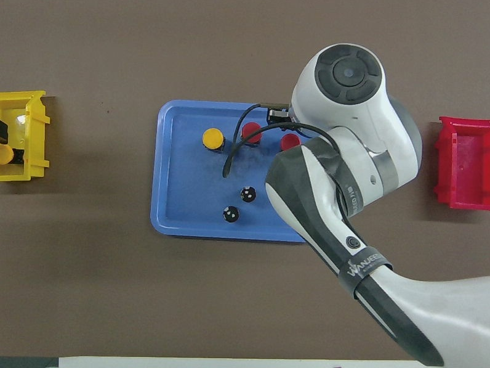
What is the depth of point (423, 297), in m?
0.38
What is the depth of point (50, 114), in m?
0.86
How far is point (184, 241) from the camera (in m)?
0.84
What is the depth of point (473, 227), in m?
0.84
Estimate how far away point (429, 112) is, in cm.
86.7
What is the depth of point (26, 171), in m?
0.79
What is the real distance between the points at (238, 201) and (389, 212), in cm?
30.2
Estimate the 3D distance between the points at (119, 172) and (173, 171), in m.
0.11
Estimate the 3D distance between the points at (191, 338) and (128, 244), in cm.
21.7
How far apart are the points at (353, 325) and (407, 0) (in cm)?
66.7
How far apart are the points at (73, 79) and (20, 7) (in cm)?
19.1
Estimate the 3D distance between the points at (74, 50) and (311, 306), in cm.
70.3
